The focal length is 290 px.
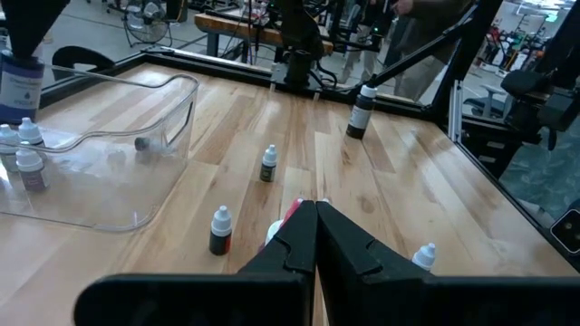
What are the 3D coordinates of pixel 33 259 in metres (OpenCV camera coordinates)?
(-0.201, 0.072, 0.225)

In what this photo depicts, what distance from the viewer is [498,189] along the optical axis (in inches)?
19.12

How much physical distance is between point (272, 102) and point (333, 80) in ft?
0.703

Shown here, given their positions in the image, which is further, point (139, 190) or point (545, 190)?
point (545, 190)

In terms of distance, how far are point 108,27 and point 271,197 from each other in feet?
14.833

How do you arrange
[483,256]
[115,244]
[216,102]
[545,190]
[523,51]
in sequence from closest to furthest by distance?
[115,244], [483,256], [216,102], [545,190], [523,51]

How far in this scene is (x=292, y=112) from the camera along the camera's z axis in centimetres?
60.4

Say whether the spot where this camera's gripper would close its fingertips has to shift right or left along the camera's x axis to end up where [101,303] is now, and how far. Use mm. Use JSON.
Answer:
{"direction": "left", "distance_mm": 32}

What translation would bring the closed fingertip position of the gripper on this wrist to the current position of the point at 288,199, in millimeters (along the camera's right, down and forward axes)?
(-15, 21, 243)

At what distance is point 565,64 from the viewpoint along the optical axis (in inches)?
24.26

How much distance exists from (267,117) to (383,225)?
31.0 cm

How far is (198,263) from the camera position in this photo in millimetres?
252

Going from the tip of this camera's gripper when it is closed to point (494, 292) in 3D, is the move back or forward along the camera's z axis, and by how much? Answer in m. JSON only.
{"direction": "back", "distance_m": 0.074}

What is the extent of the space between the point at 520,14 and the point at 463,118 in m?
3.538

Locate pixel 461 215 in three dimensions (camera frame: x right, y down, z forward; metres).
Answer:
(0.231, 0.067, 0.397)

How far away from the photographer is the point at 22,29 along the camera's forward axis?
283mm

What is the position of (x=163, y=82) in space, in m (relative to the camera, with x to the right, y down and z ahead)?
(-0.266, -0.172, 0.603)

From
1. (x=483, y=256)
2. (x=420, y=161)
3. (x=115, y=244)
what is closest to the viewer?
(x=115, y=244)

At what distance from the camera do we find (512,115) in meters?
0.715

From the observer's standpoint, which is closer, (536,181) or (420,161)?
(420,161)

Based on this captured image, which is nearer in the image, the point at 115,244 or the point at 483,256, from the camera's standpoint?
the point at 115,244

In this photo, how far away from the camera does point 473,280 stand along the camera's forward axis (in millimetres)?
36

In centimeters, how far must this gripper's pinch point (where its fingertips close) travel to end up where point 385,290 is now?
6.1

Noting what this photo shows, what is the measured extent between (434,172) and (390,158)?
0.250 ft

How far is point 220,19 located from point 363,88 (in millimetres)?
1233

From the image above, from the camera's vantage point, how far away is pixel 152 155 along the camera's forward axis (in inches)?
10.21

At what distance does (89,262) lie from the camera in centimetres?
23.2
